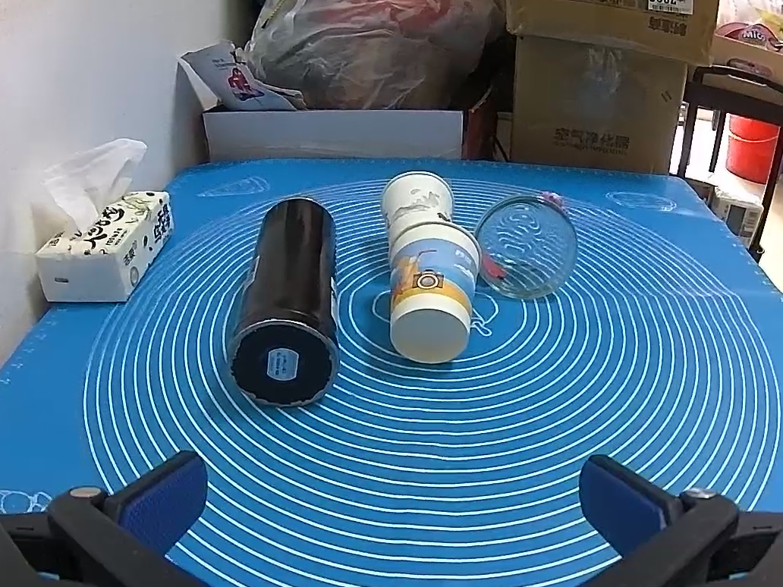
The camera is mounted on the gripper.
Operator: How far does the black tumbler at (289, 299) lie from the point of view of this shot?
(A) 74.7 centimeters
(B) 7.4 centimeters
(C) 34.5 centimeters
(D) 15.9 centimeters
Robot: (C)
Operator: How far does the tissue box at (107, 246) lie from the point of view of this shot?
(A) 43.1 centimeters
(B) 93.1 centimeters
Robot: (A)
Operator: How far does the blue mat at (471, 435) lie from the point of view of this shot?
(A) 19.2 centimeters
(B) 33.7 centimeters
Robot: (B)
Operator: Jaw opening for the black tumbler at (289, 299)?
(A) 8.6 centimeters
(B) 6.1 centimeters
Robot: (B)
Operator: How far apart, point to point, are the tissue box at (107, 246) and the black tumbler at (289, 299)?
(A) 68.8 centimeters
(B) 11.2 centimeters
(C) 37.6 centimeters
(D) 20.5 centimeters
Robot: (D)
